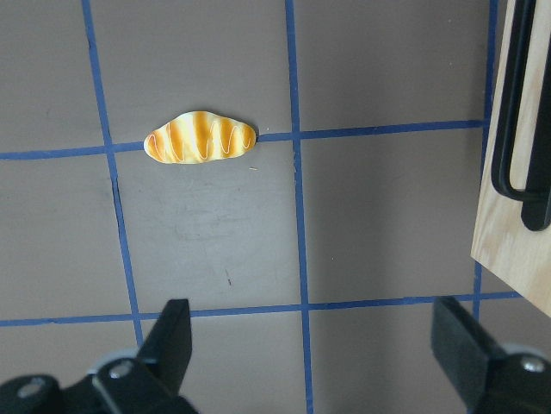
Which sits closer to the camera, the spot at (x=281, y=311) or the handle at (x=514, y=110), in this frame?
the handle at (x=514, y=110)

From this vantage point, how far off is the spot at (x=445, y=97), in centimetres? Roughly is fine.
~49cm

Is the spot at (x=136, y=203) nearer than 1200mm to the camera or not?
yes

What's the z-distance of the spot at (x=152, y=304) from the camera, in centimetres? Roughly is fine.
~56cm

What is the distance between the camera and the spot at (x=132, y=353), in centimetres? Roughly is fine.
~58cm

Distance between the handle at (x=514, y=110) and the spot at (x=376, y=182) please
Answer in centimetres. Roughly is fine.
~24cm

